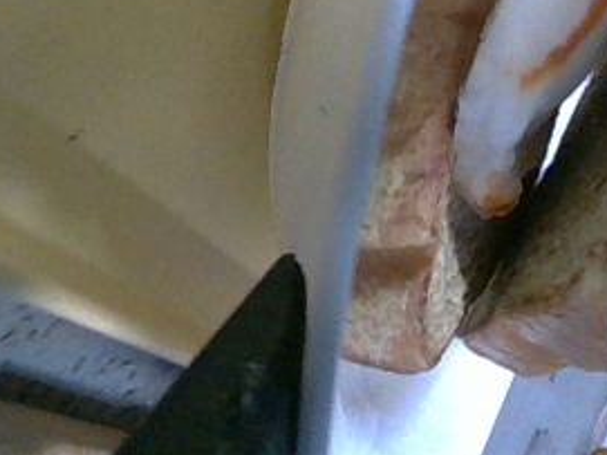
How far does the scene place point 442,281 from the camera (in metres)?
0.117

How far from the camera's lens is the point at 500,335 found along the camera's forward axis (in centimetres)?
13.0

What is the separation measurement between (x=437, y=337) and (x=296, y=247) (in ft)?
0.120

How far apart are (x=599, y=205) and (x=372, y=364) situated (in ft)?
0.131

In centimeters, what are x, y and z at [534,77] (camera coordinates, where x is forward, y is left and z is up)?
(9.6, -2.5, 1.6)

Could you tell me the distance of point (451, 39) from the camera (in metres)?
0.091

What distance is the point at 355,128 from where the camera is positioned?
0.084m

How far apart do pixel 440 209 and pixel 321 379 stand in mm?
27

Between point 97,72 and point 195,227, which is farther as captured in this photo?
point 195,227

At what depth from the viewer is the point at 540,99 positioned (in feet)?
0.325

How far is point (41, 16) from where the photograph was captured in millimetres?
96

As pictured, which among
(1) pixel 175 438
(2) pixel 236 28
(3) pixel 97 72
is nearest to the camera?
(1) pixel 175 438

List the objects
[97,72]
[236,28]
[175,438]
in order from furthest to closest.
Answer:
[236,28], [97,72], [175,438]

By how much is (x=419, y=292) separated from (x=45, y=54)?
5.3cm

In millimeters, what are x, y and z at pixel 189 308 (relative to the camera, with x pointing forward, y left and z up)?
(145, 18, -12)

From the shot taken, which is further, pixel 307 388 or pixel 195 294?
pixel 195 294

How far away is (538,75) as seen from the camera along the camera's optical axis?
9.6 centimetres

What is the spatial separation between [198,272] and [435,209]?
2.02 inches

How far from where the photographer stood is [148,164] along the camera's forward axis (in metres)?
0.123

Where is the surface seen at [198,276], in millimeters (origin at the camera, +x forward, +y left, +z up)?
(145, 16, -7)

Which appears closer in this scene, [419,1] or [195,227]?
[419,1]

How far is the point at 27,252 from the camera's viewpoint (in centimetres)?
10.8

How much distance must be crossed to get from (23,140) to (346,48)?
1.51 inches
